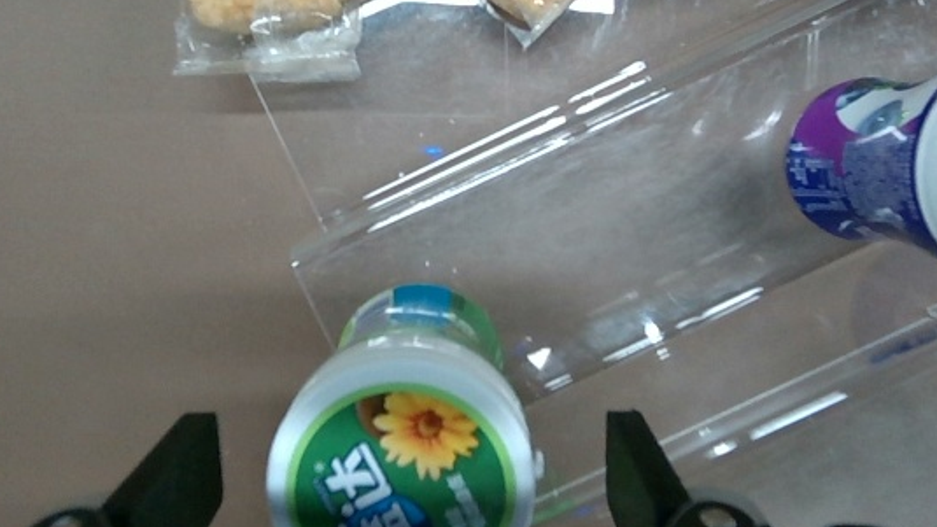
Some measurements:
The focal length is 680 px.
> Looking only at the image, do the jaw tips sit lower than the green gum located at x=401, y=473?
No
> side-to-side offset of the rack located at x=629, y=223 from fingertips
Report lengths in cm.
8.4 cm to the right
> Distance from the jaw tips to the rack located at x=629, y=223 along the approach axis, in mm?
150 mm
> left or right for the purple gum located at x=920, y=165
Right
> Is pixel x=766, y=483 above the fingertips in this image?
No
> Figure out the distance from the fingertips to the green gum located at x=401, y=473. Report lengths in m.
0.023 m
